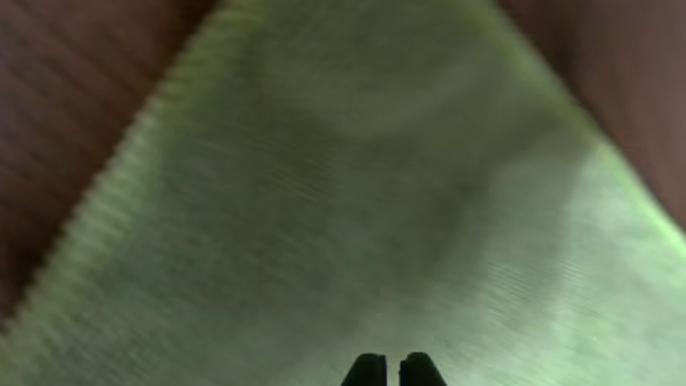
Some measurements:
Query: Who's closer to the camera, pixel (x=502, y=337) or pixel (x=0, y=141)?
Result: pixel (x=0, y=141)
Query: Determine whether pixel (x=304, y=161) is positioned farther from the camera than pixel (x=646, y=219). Answer yes or no.
Result: No
Query: What distance is pixel (x=164, y=322) from the camera at, in meters? Leave out the unit.
Result: 0.101
